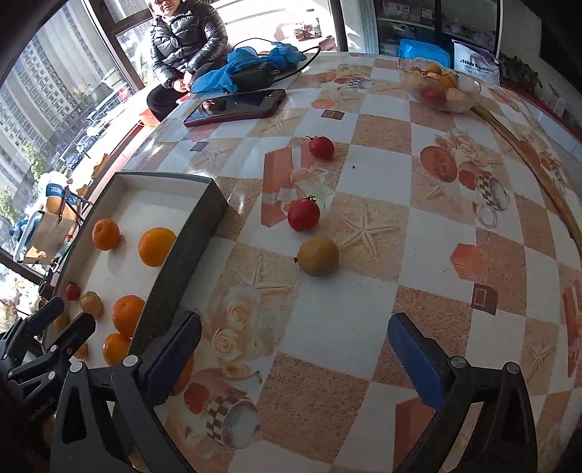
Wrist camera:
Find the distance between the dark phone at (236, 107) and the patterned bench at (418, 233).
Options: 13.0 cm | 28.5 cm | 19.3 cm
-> 28.5 cm
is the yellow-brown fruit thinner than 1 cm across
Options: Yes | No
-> No
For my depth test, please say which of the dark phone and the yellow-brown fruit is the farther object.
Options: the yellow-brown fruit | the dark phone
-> the dark phone
